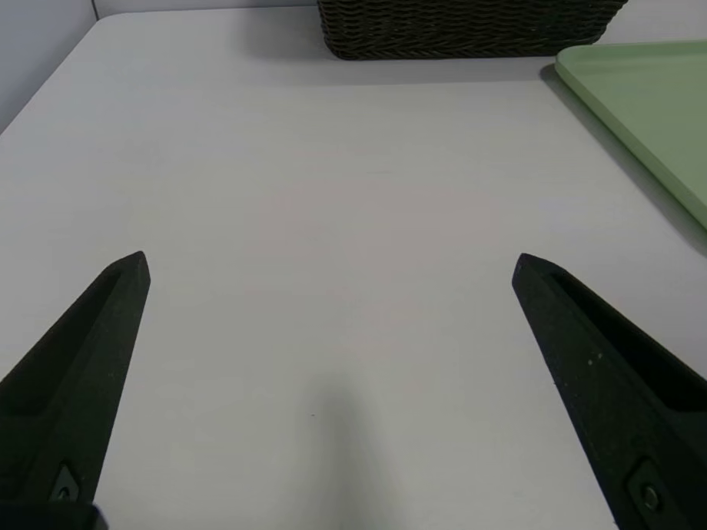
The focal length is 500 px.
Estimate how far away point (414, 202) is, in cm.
28.8
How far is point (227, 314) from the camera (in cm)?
23.3
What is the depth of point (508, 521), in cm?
16.3
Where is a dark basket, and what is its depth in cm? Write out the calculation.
Location: (376, 29)
Edge pixels: (323, 29), (604, 29)
Size in pixels = 604 − 323 = 281 px
Physical size ≈ 23.4 cm
Distance = focal length × physical size / size in pixels = 500 × 23.4 / 281 = 41.6 cm
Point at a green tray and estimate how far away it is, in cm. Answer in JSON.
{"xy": [687, 97], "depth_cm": 36.2}
